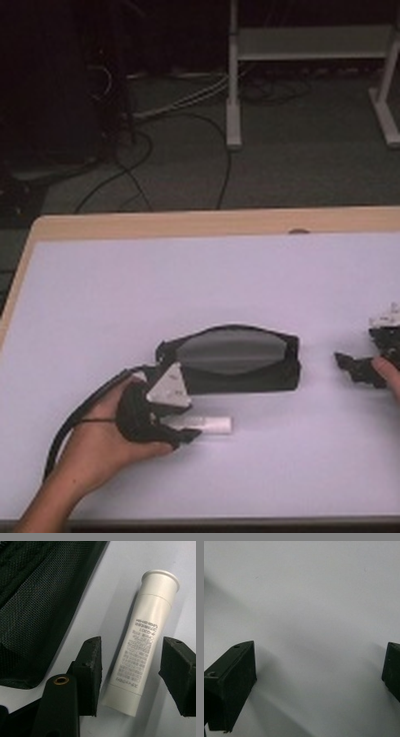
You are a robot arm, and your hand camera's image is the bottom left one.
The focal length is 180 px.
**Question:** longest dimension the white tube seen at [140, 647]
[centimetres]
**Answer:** 9.0

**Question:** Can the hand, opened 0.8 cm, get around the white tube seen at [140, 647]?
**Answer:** no

